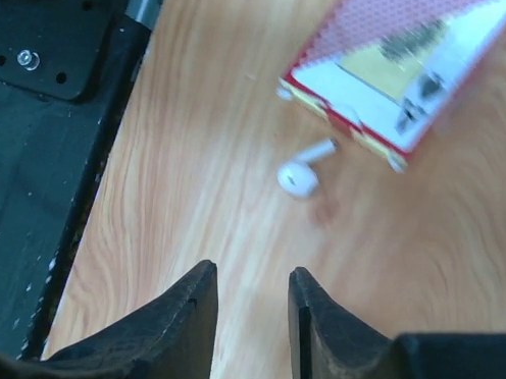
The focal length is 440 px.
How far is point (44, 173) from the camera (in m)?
0.232
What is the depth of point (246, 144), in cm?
21.3
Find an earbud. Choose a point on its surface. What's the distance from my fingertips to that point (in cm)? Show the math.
Where the fingertips would meet: at (251, 273), depth ≈ 14.9 cm
Earbud: at (299, 177), depth ≈ 19.9 cm
Ahead = object depth − fingertip depth = 19.9 − 14.9 = 5.0 cm
Right of the fingertips ≈ 2.0 cm
Down from the fingertips ≈ -3.7 cm
Distance = √(ahead² + right² + down²) = √(5.0² + 2.0² + (-3.7)²) = 6.5 cm
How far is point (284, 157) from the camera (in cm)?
20.9
